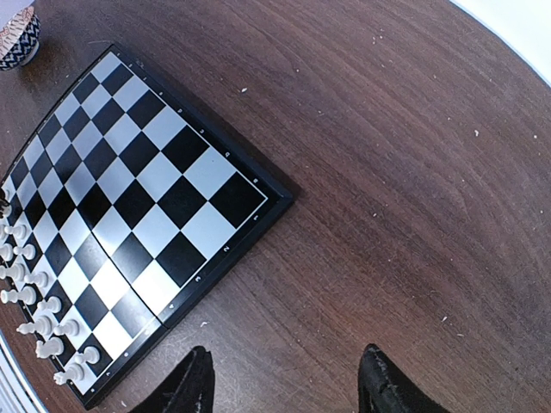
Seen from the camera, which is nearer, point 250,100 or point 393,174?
point 393,174

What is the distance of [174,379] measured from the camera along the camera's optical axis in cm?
6.8

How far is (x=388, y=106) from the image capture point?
0.241 metres

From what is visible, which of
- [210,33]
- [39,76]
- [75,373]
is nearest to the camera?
[75,373]

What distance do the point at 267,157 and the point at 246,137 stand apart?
0.087 feet

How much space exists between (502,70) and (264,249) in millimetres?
326

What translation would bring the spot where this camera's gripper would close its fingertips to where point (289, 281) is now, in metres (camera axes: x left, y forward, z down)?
(-0.006, 0.126, 0.005)

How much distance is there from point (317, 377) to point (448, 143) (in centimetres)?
22.9

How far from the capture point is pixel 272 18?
27.1cm

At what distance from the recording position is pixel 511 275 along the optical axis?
0.662ft

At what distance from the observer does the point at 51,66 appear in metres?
0.294

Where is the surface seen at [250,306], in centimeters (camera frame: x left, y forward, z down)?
(2.3, 21.6, 7.9)

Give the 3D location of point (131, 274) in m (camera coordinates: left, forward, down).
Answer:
(0.120, 0.211, 0.057)

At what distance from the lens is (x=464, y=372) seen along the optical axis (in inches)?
7.44

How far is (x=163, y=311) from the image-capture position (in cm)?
20.4

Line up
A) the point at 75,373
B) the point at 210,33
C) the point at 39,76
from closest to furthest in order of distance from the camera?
1. the point at 75,373
2. the point at 210,33
3. the point at 39,76

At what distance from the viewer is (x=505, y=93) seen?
0.237 m

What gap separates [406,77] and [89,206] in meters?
0.320

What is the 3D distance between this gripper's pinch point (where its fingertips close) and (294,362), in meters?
0.132

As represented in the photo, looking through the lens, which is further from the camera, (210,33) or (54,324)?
(210,33)

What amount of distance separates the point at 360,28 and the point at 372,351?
0.976 feet

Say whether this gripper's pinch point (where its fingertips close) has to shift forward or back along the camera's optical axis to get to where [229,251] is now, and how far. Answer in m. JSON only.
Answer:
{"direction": "forward", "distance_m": 0.118}

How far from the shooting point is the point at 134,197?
0.732 ft

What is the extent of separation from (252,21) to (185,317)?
0.977 ft

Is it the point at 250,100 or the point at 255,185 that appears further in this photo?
the point at 250,100

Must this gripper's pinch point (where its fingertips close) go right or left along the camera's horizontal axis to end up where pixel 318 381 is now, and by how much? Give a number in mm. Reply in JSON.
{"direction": "right", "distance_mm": 28}

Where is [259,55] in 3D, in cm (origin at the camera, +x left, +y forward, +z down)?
(2.0, 26.1, -14.6)
